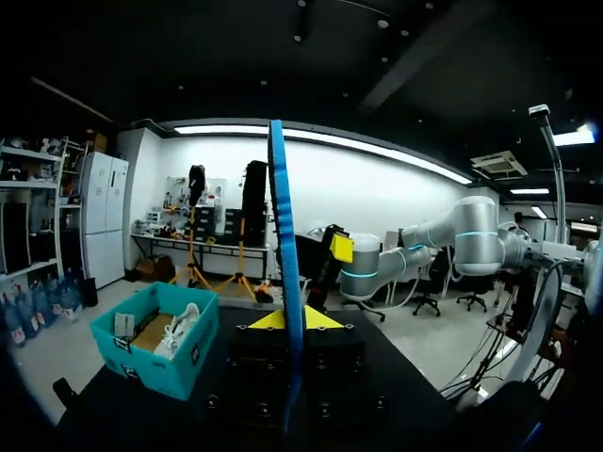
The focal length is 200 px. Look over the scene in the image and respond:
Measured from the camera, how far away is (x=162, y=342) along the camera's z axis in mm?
401

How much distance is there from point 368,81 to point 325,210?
84.92 inches

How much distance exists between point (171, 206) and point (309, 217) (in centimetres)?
242.0

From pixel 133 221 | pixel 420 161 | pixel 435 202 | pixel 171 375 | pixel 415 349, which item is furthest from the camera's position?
pixel 435 202

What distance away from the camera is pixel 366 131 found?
2844 mm

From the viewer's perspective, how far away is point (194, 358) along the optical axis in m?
0.397

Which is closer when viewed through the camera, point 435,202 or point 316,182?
point 316,182

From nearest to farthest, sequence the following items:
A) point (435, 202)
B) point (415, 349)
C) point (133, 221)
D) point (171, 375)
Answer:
point (171, 375) < point (415, 349) < point (133, 221) < point (435, 202)

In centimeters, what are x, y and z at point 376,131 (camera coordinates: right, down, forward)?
(128.6, -166.5, 285.2)

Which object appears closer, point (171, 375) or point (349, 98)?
point (171, 375)

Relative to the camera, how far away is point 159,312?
0.637m

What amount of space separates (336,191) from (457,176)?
2.778 metres

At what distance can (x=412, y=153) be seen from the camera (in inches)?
116.35

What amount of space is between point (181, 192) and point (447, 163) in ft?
16.715

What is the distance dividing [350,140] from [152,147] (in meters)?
3.508

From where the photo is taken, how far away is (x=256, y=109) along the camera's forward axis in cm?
264.6

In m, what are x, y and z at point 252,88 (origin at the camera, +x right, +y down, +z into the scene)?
(-0.752, -2.302, 2.563)

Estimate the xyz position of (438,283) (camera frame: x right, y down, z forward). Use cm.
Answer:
(211.5, 80.5, 241.1)

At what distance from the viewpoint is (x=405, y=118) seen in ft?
9.311

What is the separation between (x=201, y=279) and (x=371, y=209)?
9.738 ft

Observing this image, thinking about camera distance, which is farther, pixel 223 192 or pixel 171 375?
pixel 223 192

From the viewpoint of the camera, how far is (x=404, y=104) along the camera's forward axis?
247.0 centimetres

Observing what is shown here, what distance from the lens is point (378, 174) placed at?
3350mm
